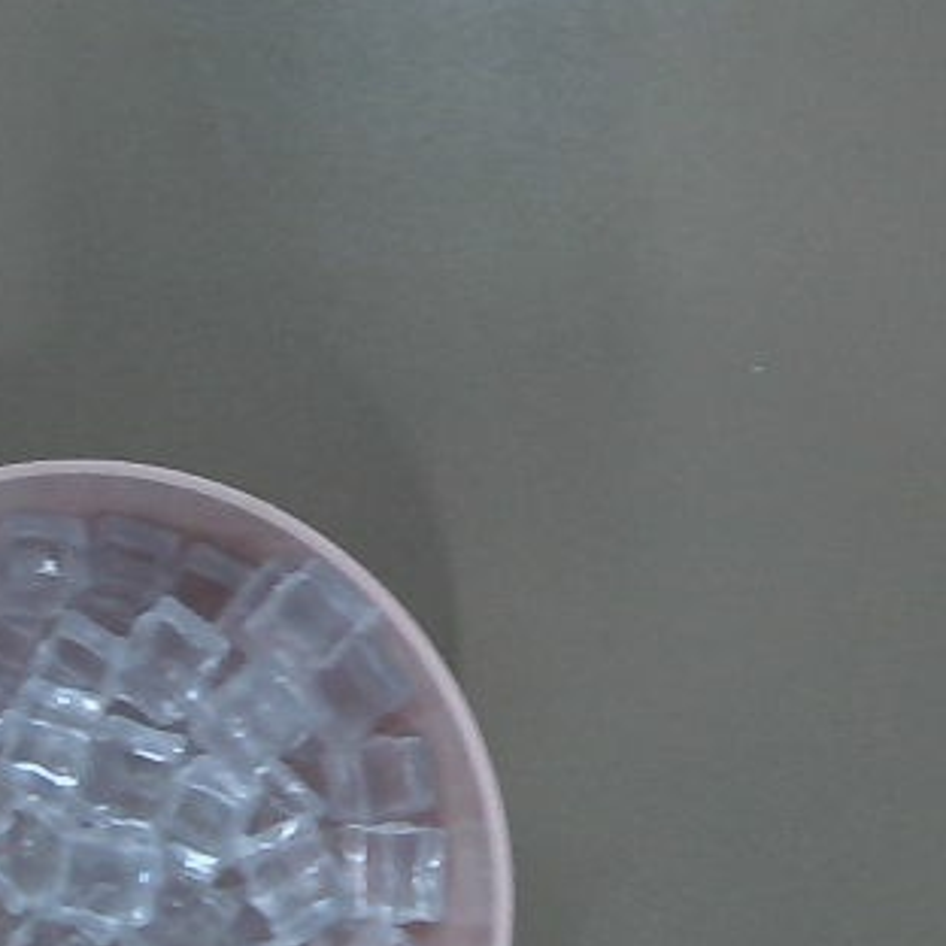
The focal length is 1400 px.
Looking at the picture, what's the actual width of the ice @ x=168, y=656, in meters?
~0.023 meters

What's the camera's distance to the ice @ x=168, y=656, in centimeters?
~36.2 centimeters

